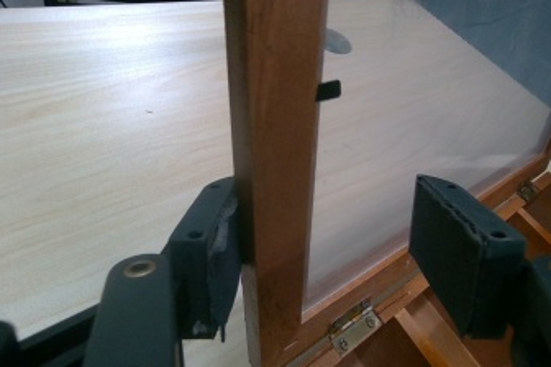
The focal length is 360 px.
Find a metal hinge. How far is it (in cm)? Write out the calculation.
Position in the image: (359, 323)
Edge pixels: (345, 315), (362, 339)
Apparent span = sqrt((362 - 345)**2 + (339 - 315)**2) = 29 px
True span ~ 1.1 cm
Depth = focal length * true span / apparent span = 360 * 1.1 / 29 = 13.7 cm
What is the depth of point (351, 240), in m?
0.12
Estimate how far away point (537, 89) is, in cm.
19.8
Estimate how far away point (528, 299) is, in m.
0.06
